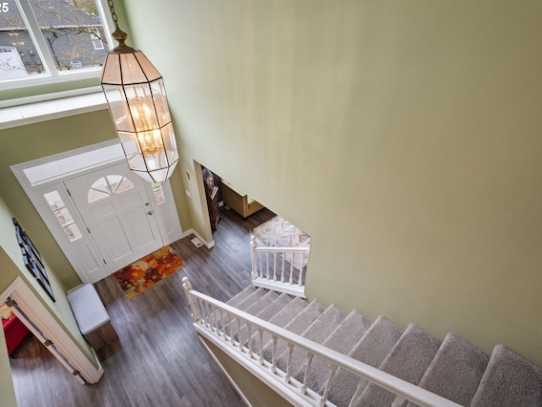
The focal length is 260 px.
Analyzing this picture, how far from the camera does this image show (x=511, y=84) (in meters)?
1.11

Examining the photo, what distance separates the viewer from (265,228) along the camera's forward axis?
565cm

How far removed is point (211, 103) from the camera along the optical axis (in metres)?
2.94

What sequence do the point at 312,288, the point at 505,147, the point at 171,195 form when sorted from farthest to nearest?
the point at 171,195, the point at 312,288, the point at 505,147

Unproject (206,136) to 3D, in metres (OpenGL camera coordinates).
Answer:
(-0.81, 0.85, -3.32)

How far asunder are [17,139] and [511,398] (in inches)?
188

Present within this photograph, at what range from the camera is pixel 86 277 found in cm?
422

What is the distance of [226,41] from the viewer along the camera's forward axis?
2355 mm

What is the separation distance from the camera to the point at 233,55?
2.36m

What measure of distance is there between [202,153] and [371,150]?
2467 mm

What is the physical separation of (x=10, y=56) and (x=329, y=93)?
392 cm

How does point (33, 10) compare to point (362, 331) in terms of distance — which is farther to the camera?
point (33, 10)

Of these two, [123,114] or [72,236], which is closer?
[123,114]

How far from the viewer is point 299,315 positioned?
105 inches

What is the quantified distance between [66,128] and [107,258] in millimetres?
2142

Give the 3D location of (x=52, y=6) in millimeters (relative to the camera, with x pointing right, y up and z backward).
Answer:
(-2652, 2386, -3172)

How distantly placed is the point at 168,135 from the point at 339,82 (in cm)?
131

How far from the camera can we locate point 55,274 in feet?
12.6

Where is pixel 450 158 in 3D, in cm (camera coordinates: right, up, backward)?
(94, 24, -139)

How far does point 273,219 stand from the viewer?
19.4 feet

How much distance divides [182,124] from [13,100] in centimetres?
201

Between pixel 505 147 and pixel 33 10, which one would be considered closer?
pixel 505 147

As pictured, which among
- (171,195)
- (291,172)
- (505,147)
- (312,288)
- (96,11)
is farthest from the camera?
(171,195)
